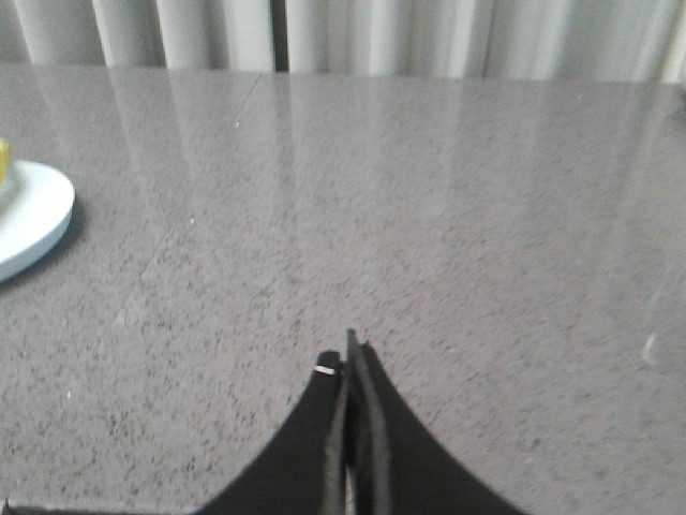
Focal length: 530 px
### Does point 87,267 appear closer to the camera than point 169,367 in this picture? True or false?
false

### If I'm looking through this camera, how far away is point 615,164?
506 millimeters

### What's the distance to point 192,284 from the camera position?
343 millimeters

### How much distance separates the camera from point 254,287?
342 millimeters

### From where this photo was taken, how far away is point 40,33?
735 millimeters

